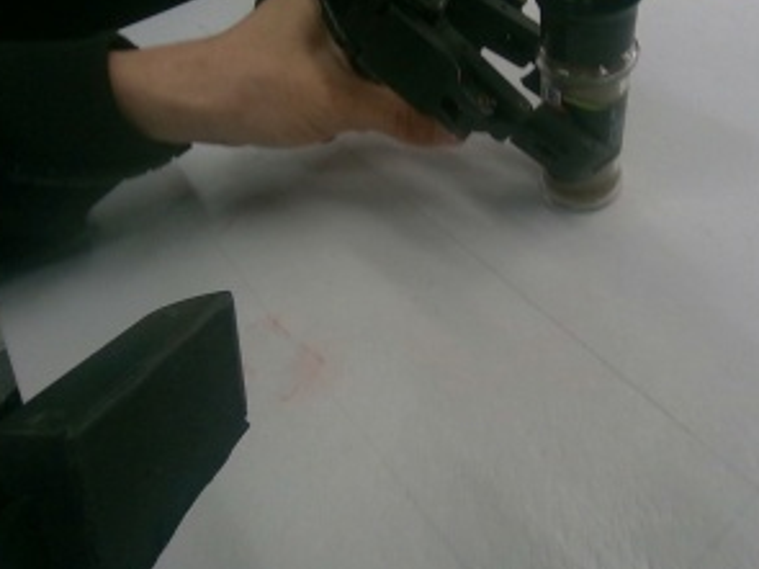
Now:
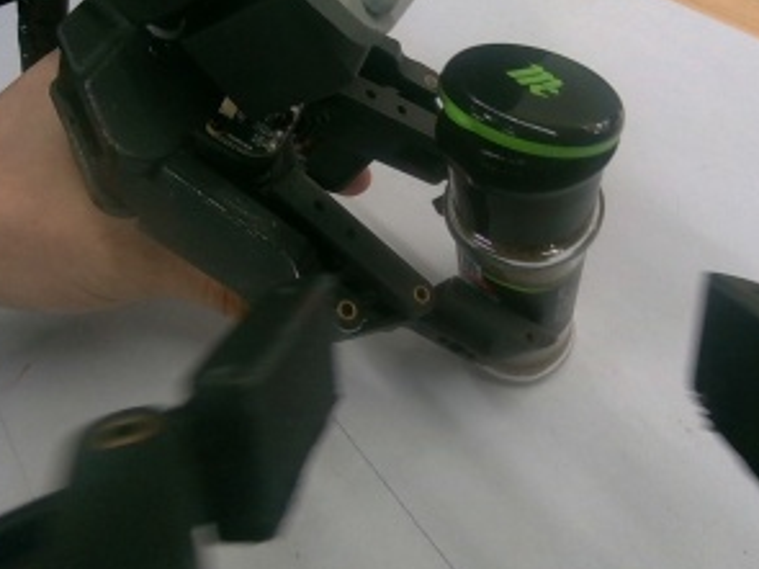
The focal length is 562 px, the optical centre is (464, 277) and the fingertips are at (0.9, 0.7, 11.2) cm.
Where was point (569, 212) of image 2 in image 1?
[619, 37]
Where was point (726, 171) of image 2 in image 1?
[736, 79]
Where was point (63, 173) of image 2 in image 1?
[301, 45]
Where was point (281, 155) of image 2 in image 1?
[442, 17]
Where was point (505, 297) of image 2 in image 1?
[576, 117]
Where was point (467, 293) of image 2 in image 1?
[551, 112]
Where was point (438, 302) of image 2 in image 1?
[534, 115]
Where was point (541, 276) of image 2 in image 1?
[600, 94]
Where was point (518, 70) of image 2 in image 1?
out of view
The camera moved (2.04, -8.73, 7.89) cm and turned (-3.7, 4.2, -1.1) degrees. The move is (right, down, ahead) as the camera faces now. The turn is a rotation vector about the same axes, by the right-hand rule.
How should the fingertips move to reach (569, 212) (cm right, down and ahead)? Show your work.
Same point in image 1: (619, 37)
Lens distortion: small
With the camera's turn undone = (619, 37) rotated by (3.7, -4.2, 1.1) degrees = (584, 0)
Disparity in y = 0 - 212 = -212 px
Pixels from centre = 0 - 277 = -277 px
Depth = (focal length * move down - pixels from centre * move ahead) / disparity = (562 * (-8.73) - (-277) * 7.89) / (-212) = (-4906.26 - (-2185.53)) / (-212) = -2720.73 / (-212) = 12.8 cm
Right of the camera = (x - centre x) * depth / focal length = (569 - 464) * 12.8 / 562 = 2.4 cm
Down from the camera = (y - centre y) * depth / focal length = (212 - 277) * 12.8 / 562 = -1.5 cm
Offset = (right, down, depth) - fingertips = (2.4, -1.5, 12.8) - (0.9, 0.7, 11.2) = (1.5, -2.2, 1.6) cm
Between the fingers? no
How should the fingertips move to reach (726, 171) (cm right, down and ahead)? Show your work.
Same point in image 1: (736, 79)
Lens distortion: small
With the camera's turn undone = (736, 79) rotated by (3.7, -4.2, 1.1) degrees = (697, 49)
Disparity in y = 49 - 171 = -122 px
Pixels from centre = 49 - 277 = -228 px
Depth = (focal length * move down - pixels from centre * move ahead) / disparity = (562 * (-8.73) - (-228) * 7.89) / (-122) = (-4906.26 - (-1798.92)) / (-122) = -3107.34 / (-122) = 25.5 cm
Right of the camera = (x - centre x) * depth / focal length = (726 - 464) * 25.5 / 562 = 11.9 cm
Down from the camera = (y - centre y) * depth / focal length = (171 - 277) * 25.5 / 562 = -4.8 cm
Offset = (right, down, depth) - fingertips = (11.9, -4.8, 25.5) - (0.9, 0.7, 11.2) = (11.0, -5.5, 14.3) cm
Between the fingers? no
